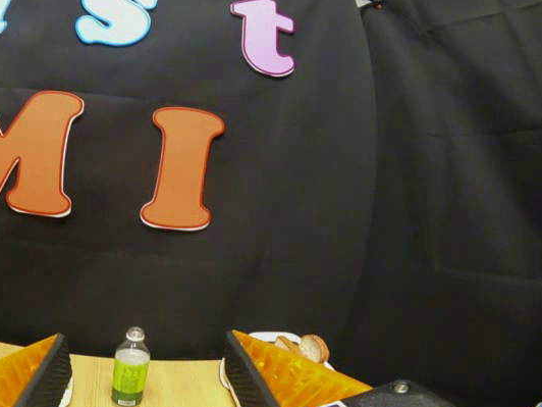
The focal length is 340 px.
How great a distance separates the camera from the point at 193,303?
2.375 ft

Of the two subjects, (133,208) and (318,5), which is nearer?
(133,208)

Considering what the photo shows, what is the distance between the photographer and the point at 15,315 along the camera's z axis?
54.0cm

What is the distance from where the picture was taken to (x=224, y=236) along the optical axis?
0.750 metres

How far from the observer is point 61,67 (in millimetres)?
564

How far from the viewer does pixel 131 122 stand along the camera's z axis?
2.116 feet

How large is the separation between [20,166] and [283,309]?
2.480ft

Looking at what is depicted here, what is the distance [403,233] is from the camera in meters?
0.859

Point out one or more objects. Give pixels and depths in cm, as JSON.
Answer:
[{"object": "bottle", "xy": [129, 369], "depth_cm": 43.0}]

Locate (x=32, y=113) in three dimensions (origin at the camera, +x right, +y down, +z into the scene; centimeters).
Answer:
(-49.4, -22.6, 53.4)

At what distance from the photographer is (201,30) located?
71.8cm

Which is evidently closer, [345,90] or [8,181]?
[8,181]

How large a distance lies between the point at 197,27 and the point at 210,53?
95 millimetres

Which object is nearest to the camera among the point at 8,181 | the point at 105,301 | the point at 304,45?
the point at 8,181

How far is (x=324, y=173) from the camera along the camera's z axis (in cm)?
87.2

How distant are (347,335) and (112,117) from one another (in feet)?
3.034

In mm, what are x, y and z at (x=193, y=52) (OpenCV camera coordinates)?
(-162, -418, 707)

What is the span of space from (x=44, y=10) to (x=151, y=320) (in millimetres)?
919
